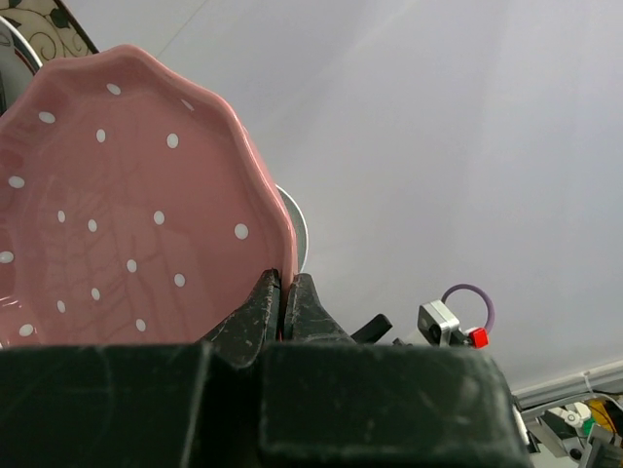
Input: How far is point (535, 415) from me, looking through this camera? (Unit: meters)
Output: 0.83 meters from the camera.
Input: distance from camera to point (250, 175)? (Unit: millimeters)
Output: 151 millimeters from the camera.
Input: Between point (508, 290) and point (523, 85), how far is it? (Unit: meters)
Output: I'd say 0.39 meters.
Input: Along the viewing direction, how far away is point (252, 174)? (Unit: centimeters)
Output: I'd say 15 centimeters.
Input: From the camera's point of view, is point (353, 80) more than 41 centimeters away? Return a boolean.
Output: True
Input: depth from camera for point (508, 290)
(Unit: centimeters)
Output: Estimated at 78 centimeters.
